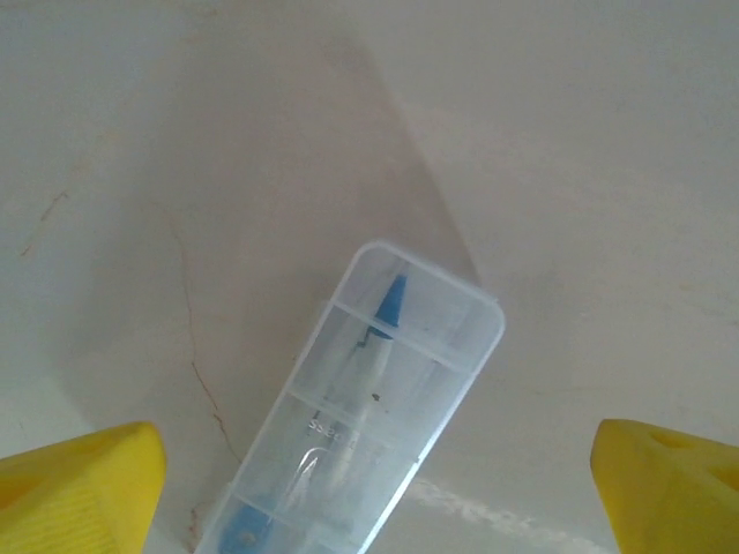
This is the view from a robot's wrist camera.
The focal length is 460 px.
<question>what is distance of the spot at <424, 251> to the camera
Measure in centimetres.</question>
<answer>12.6 cm.</answer>
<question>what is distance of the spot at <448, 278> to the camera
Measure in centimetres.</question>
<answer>12.6 cm.</answer>
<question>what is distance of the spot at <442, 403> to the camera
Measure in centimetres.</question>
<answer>13.2 cm.</answer>
